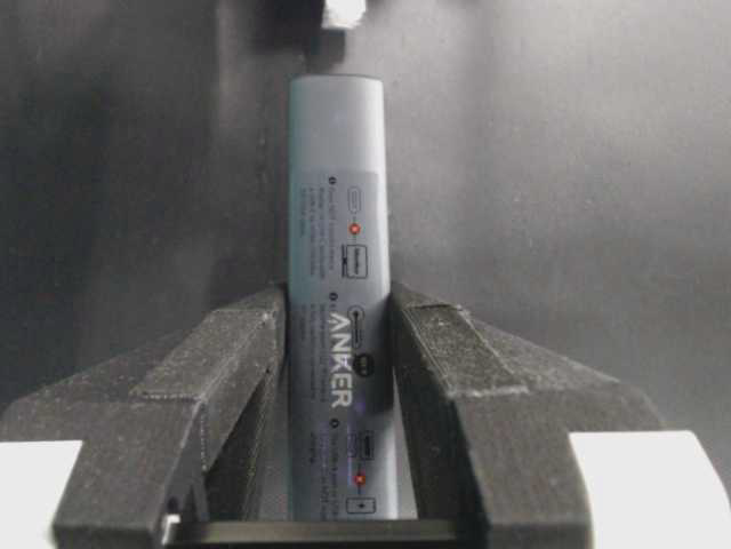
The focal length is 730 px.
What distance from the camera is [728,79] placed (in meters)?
0.198

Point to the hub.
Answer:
(337, 229)
